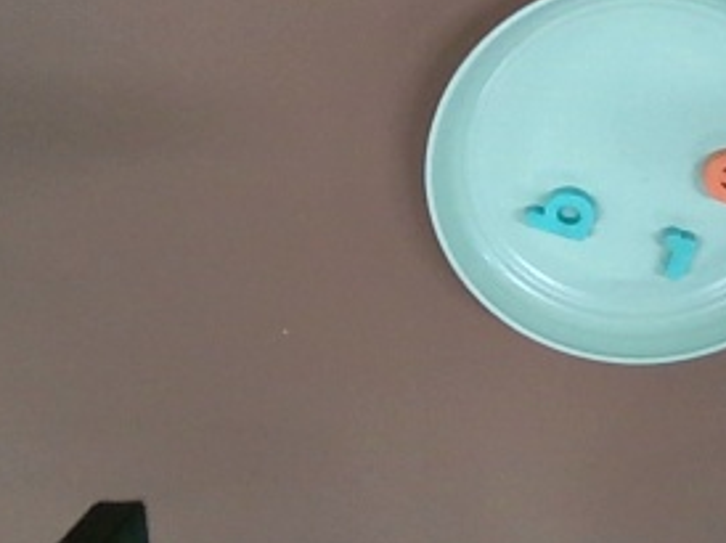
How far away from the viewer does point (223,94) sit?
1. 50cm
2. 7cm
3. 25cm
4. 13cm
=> 1
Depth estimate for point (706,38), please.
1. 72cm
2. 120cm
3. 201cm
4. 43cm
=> 4
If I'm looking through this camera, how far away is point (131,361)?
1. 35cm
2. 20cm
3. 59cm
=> 3
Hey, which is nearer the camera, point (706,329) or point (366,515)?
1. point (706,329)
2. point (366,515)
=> 1
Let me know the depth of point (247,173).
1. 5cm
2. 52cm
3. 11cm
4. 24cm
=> 2
